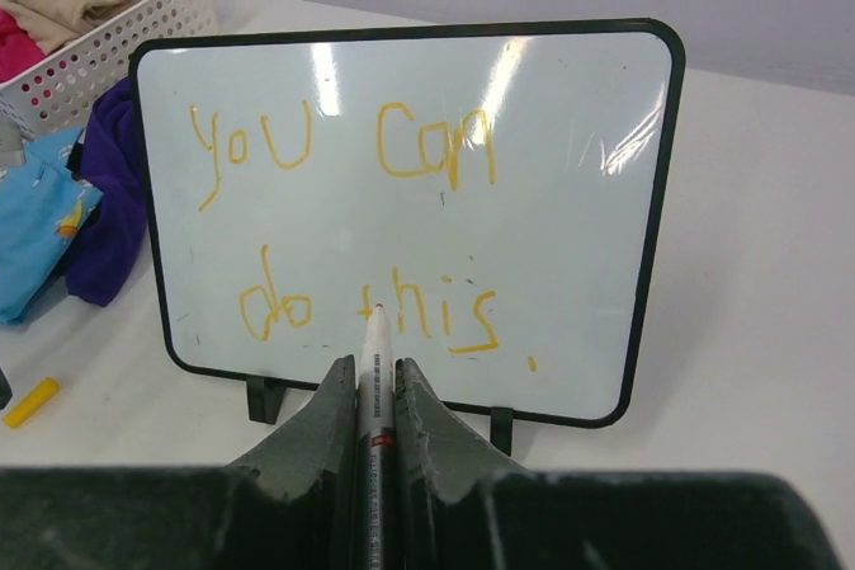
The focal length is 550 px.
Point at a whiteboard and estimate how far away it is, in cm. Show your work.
Position in the image: (414, 168)
Endpoints: (152, 234), (657, 222)
Size in pixels = sqrt((657 - 152)^2 + (234 - 222)^2) = 505 px
Actual size: about 29.7 cm
Distance from the camera = focal length * actual size / size in pixels = 550 * 29.7 / 505 = 32.3 cm
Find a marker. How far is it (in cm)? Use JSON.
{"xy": [376, 568], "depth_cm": 8.3}
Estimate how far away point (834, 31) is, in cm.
49.1
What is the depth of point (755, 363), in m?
0.362
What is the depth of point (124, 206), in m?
0.466
